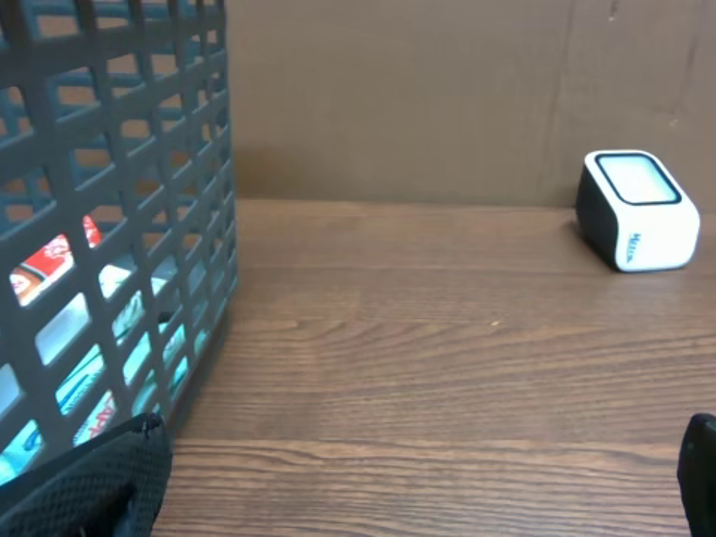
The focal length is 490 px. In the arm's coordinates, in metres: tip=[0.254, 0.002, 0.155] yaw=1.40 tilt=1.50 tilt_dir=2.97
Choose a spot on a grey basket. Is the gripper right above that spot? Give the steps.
Grey basket: pixel (84, 132)
Spot straight below the gripper: below the picture
Gap right in the picture ≈ -0.112 m
Gap up in the picture ≈ 0.096 m
Picture right, in the arm's axes = (cos(yaw), sin(yaw)) = (cos(1.40), sin(1.40)) = (0.170, 0.985)
Picture up, in the arm's axes = (-sin(yaw), cos(yaw)) = (-0.985, 0.170)
Move = gap right × picture right + gap up × picture up = -0.112 × (0.170, 0.985) + 0.096 × (-0.985, 0.170) = (-0.114, -0.094) m
New position = tip + move = (0.254, 0.002) + (-0.114, -0.094) = (0.140, -0.092) m
Distance to move = √((-0.114)² + (-0.094)²) = 0.148 m
Lined up (within 0.02 m)? 0.148 ≥ 0.02, so no
